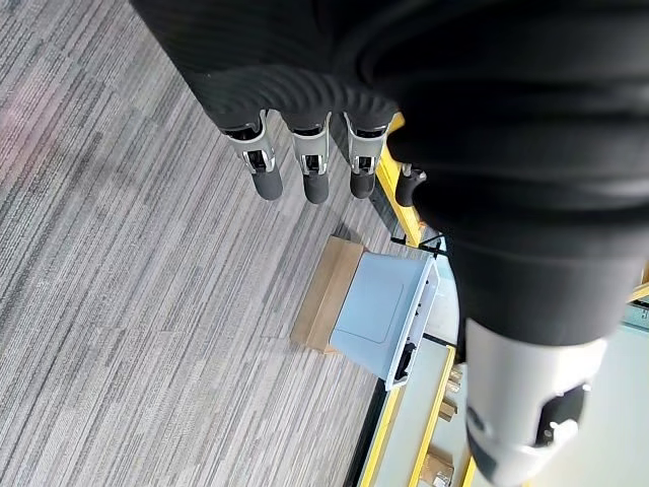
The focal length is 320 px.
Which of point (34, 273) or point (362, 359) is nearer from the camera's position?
point (34, 273)

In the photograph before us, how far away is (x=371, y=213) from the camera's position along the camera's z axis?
1180 millimetres

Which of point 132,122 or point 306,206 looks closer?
point 132,122

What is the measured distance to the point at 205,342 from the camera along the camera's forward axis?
27.44 inches

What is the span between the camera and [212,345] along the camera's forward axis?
2.351 feet

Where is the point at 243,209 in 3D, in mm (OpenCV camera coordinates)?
(-191, -114, 691)

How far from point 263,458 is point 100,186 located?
3.002ft

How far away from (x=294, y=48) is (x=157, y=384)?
2.328ft

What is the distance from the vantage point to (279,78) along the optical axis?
7.9 cm

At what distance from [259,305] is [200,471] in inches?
16.99

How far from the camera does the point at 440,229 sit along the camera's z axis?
0.214 feet

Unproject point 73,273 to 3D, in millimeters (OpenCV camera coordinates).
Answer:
(-379, 17, 468)

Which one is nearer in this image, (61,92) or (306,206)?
(61,92)

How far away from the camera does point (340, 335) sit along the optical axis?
902 millimetres

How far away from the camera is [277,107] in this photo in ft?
0.315

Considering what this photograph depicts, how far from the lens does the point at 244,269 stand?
73.9 centimetres

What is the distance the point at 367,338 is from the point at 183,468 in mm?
533
